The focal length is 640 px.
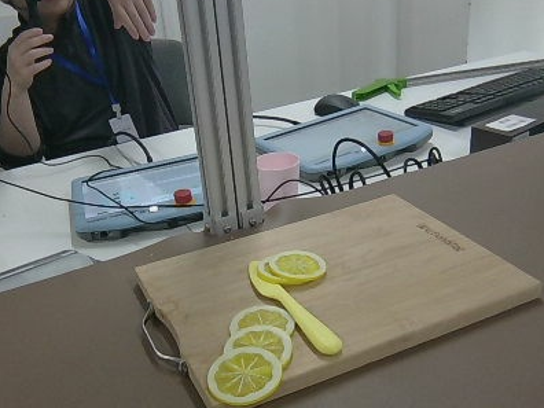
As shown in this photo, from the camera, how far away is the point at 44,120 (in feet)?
4.747

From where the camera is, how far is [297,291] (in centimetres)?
60.5

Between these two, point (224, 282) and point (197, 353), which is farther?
point (224, 282)

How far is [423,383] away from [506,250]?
0.769 feet

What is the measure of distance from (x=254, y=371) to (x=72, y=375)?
0.557 ft

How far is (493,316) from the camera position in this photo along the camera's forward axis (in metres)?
0.575

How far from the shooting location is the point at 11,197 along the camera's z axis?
118.3 cm

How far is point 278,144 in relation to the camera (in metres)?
1.230

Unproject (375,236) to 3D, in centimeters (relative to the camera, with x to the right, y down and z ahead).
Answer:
(11.2, 3.6, 69.2)

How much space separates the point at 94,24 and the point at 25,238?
635mm

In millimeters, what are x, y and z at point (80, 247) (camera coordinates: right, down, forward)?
(-295, 68, 977)

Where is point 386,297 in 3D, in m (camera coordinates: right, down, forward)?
(0.106, 0.086, 0.586)

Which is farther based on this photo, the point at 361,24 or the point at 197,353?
the point at 361,24

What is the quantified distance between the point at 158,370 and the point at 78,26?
108.4 centimetres

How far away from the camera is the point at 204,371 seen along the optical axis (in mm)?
510

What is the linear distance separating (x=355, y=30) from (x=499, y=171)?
2.122 m

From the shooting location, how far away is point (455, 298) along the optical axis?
1.898ft

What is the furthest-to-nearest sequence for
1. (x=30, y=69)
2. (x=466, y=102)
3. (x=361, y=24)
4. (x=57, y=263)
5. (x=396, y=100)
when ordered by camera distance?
(x=361, y=24)
(x=396, y=100)
(x=466, y=102)
(x=30, y=69)
(x=57, y=263)

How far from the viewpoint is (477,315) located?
0.567m

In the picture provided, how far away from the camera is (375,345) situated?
0.527 meters

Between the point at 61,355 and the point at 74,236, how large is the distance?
0.461 meters

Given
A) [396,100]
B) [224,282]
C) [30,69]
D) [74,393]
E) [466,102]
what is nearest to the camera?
[74,393]

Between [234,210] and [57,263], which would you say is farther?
[57,263]
